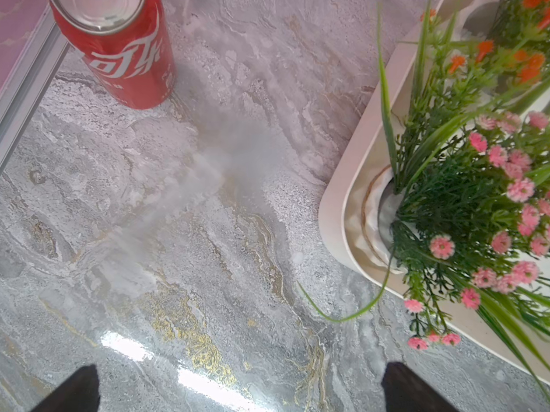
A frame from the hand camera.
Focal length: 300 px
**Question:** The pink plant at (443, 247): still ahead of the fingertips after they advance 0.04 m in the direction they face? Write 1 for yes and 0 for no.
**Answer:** 1

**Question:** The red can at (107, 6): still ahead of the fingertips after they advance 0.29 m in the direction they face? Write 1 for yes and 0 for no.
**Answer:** 0

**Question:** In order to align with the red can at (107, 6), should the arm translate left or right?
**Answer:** left

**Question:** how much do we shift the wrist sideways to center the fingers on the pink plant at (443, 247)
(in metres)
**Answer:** right by 0.106 m

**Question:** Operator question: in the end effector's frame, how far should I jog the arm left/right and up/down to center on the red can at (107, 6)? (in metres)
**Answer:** left by 0.076 m, up by 0.109 m

